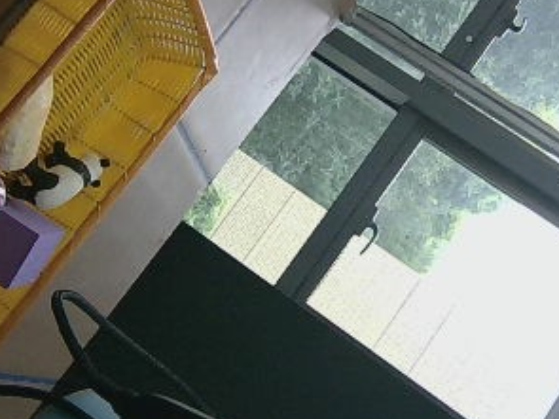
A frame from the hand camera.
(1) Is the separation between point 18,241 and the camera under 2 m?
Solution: yes
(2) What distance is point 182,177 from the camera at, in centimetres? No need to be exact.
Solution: Approximately 133 cm.
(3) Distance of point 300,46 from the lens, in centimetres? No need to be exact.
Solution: Depth: 145 cm.
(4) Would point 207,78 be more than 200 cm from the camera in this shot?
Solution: no
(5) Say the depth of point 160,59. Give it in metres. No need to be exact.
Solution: The depth is 0.92 m.
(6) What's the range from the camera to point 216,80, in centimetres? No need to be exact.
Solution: That's 120 cm.
